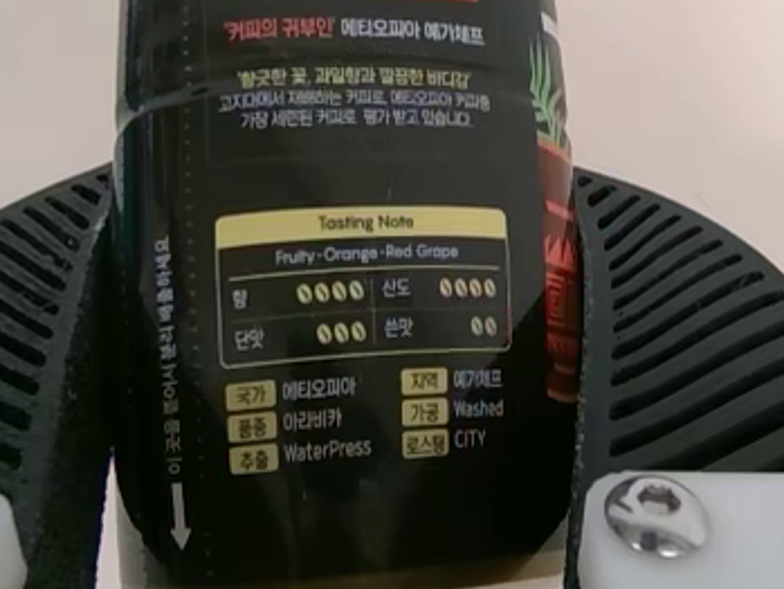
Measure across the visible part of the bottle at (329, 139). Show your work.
Actual span ≈ 5.2 cm
Edges: (117, 139), (567, 139)
Span in pixels = 567 - 117 = 450 px
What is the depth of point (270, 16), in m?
0.10
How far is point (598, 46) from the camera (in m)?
0.26
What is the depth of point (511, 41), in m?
0.10
